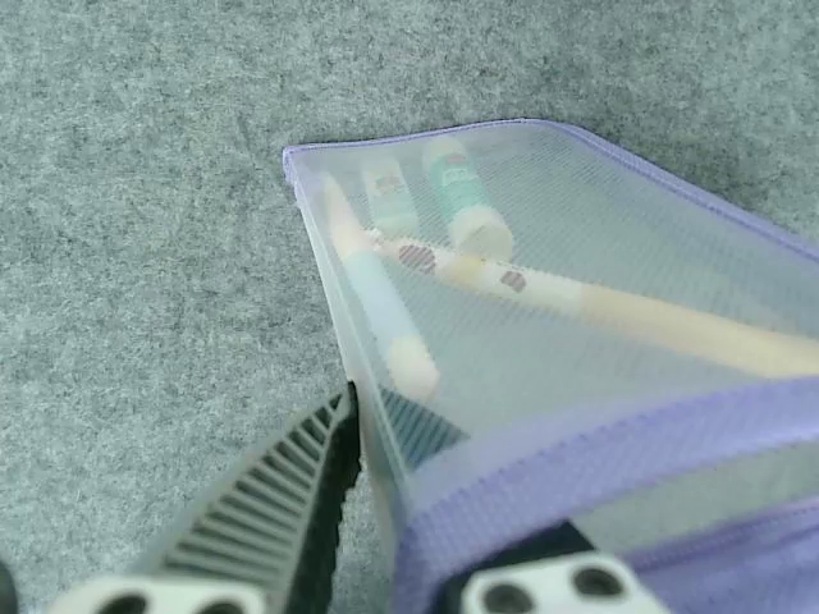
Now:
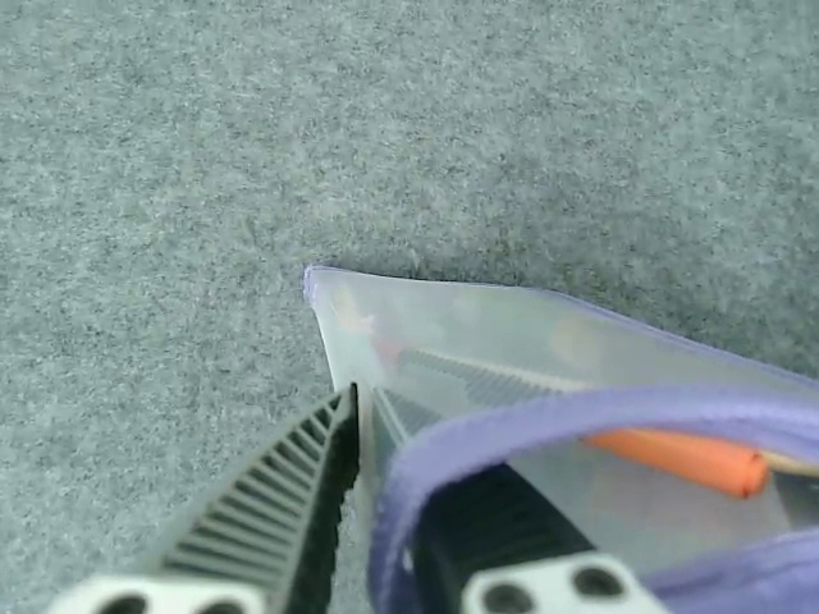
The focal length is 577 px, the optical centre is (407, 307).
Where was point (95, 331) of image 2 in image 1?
[67, 238]
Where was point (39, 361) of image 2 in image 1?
[6, 267]
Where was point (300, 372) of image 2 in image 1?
[294, 300]
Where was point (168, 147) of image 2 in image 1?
[145, 16]
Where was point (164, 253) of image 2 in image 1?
[142, 151]
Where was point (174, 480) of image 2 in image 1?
[158, 403]
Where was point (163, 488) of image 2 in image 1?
[147, 410]
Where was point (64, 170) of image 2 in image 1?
[21, 37]
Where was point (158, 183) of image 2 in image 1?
[133, 62]
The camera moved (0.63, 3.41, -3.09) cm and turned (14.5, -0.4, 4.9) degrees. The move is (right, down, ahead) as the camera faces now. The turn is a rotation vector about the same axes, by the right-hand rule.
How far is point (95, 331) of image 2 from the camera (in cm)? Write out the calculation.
Match in image 1: (67, 238)
Lens distortion: small
Without the rotation = (67, 238) rotated by (-14.5, 0.4, -4.9) degrees = (71, 414)
Parallax in y = 414 − 331 = 83 px
Pixels from centre = 414 − 307 = 107 px
Depth = (focal length × move down − pixels from centre × move ahead) / parallax = (577 × 3.41 − 107 × (-3.09)) / 83 = (1967.57 − (-330.63)) / 83 = 2298.2 / 83 = 27.7 cm
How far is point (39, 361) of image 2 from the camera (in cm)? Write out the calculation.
Match in image 1: (6, 267)
Lens distortion: small
Without the rotation = (6, 267) rotated by (-14.5, 0.4, -4.9) degrees = (7, 449)
Parallax in y = 449 − 361 = 88 px
Pixels from centre = 449 − 307 = 142 px
Depth = (focal length × move down − pixels from centre × move ahead) / parallax = (577 × 3.41 − 142 × (-3.09)) / 88 = (1967.57 − (-438.78)) / 88 = 2406.35 / 88 = 27.3 cm
